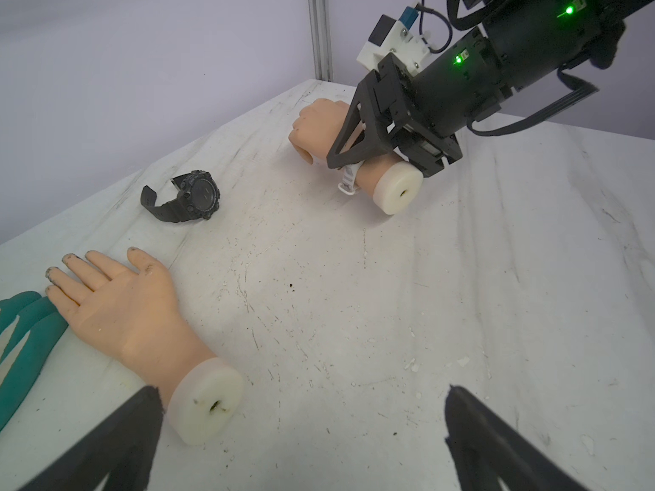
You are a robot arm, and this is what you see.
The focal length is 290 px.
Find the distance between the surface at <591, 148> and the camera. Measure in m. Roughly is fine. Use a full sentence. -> From the lens, the surface at <591, 148> is about 0.39m away.
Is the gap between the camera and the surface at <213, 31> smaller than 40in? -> Yes.
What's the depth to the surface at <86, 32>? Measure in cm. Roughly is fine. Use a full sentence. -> The camera sees the surface at <86, 32> at a depth of 37cm.
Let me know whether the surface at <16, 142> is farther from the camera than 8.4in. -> Yes.
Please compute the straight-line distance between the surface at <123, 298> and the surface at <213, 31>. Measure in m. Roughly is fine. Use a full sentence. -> The estimated distance from the surface at <213, 31> to the surface at <123, 298> is 0.47m.
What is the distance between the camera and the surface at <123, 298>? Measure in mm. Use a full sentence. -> In this image, the depth of the surface at <123, 298> is roughly 247mm.
